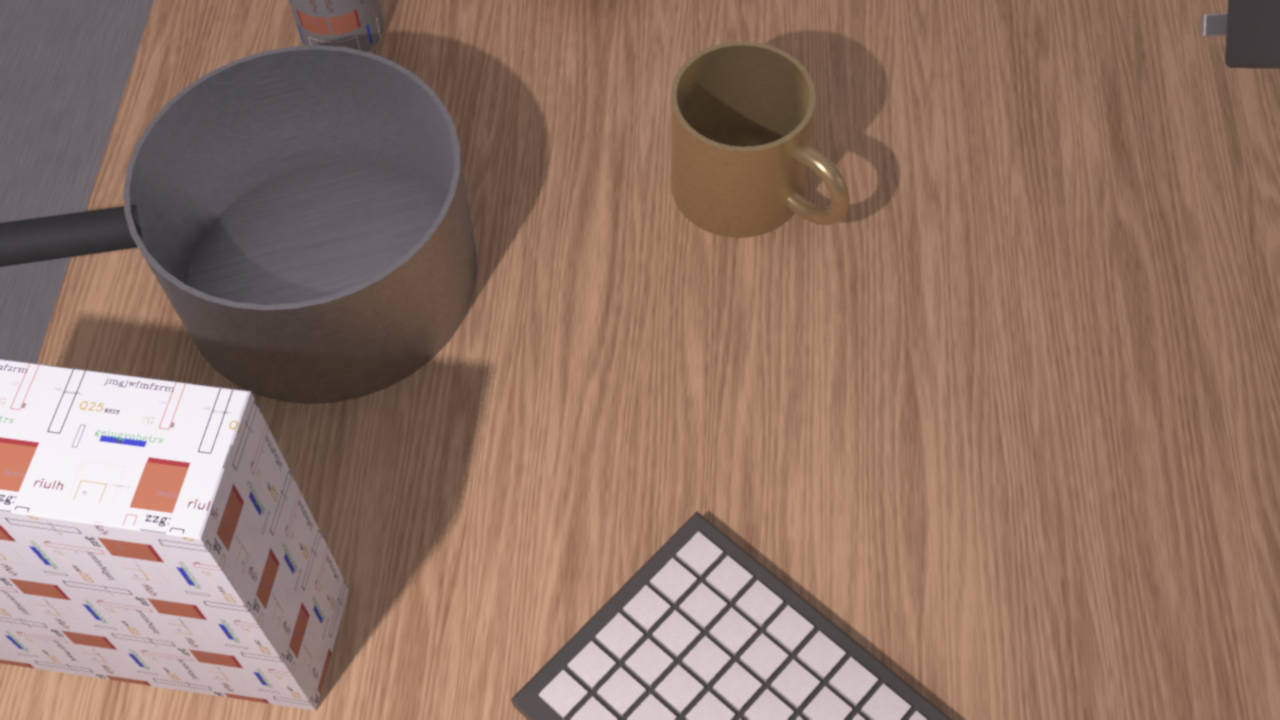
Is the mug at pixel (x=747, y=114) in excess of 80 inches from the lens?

No.

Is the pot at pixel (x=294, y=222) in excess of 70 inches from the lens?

No.

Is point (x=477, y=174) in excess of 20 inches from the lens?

Yes.

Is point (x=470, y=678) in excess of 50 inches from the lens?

No.

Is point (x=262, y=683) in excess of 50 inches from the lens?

No.

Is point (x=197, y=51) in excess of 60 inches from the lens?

No.

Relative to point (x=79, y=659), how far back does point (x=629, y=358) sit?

4.3 inches.

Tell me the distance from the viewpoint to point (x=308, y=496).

29.4 inches.

